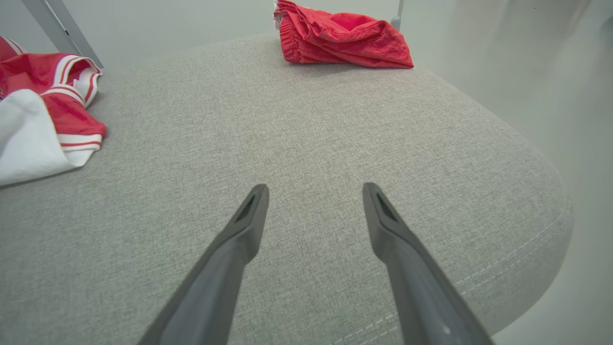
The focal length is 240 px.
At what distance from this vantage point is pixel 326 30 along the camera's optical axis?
0.25 meters

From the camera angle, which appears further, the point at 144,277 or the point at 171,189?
the point at 171,189

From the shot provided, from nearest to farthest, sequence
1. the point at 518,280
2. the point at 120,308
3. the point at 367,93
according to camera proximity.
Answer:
the point at 120,308, the point at 518,280, the point at 367,93

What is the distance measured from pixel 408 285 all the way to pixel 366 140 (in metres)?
0.16

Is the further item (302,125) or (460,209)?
(302,125)

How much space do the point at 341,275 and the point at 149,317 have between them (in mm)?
115

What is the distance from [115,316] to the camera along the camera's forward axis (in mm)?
133

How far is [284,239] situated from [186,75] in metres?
0.26

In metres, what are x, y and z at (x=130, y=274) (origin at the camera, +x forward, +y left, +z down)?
(0.145, 0.111, 0.064)

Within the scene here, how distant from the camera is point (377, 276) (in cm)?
14.8

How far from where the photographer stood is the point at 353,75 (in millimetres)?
285

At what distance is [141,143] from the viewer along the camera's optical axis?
0.701 ft

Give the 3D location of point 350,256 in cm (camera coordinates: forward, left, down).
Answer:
(15.3, -2.9, 5.4)

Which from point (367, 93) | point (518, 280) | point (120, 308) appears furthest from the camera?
point (367, 93)

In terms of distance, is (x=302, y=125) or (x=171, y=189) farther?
(x=302, y=125)

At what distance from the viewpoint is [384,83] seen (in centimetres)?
27.5

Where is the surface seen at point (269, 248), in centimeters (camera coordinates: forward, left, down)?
(15.5, 2.4, 5.0)

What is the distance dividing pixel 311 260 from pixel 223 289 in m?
0.09

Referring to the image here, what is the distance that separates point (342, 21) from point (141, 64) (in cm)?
30.4

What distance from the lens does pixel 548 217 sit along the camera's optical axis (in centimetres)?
17.6

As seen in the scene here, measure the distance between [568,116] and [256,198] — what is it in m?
0.81

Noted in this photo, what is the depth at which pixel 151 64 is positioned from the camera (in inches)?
13.49

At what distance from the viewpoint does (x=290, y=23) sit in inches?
10.88
